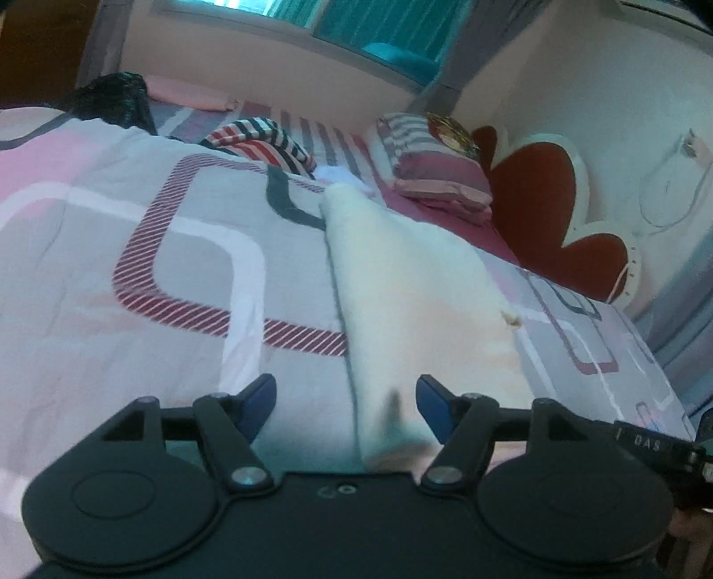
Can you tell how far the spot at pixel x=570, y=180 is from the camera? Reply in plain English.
The estimated depth of the spot at pixel x=570, y=180 from the camera is 114.1 cm.
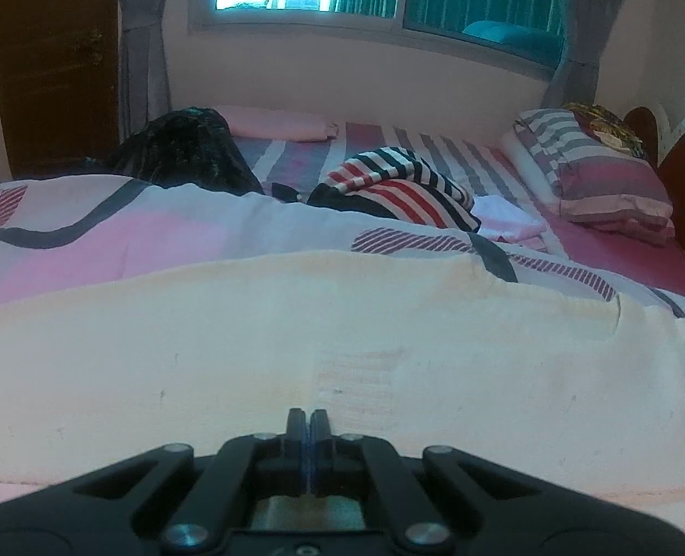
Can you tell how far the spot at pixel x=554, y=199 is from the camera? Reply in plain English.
The estimated depth of the spot at pixel x=554, y=199 from the camera is 117.3 cm.
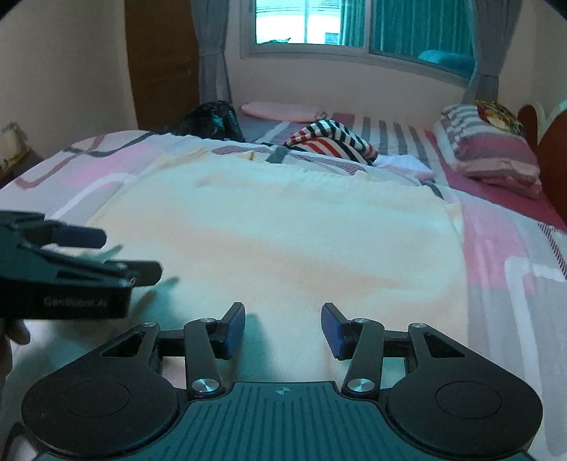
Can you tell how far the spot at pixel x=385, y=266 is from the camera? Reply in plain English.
The estimated depth of the spot at pixel x=385, y=266 from the camera is 21.4 cm.
